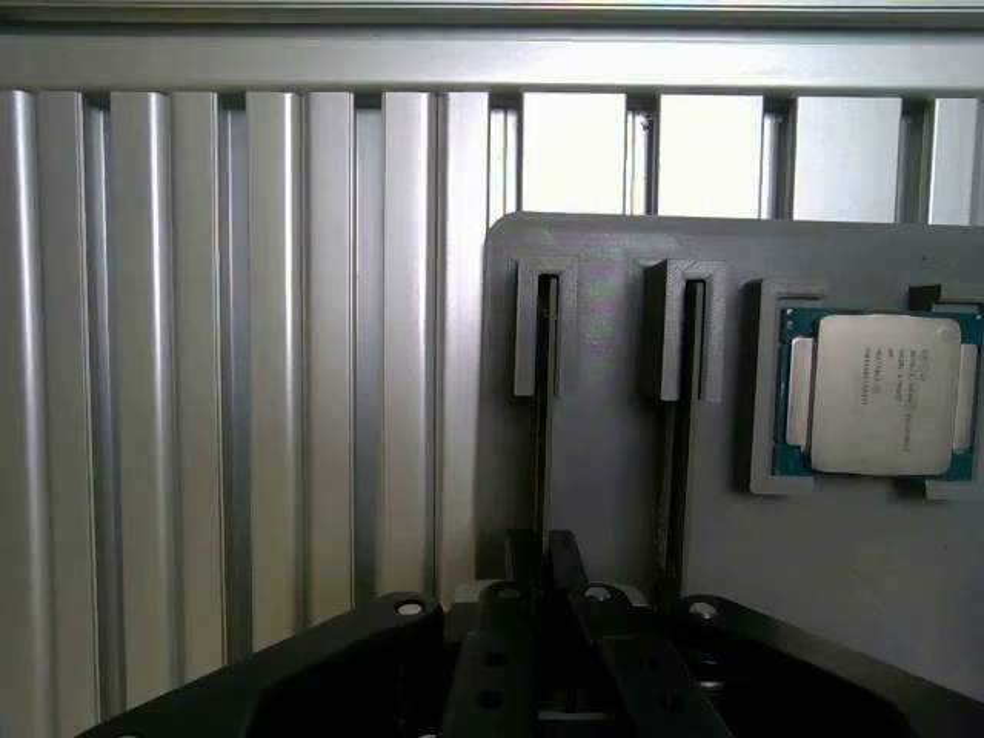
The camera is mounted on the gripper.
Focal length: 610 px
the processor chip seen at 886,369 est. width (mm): 37
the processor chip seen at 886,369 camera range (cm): 15.5
